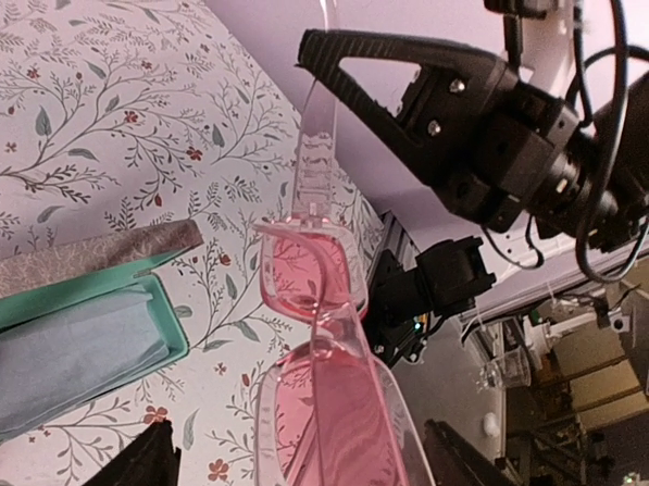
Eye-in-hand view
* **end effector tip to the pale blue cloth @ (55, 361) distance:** 171 mm
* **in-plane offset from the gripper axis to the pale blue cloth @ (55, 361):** 145 mm left, then 49 mm down
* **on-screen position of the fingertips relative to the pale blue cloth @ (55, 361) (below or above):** below
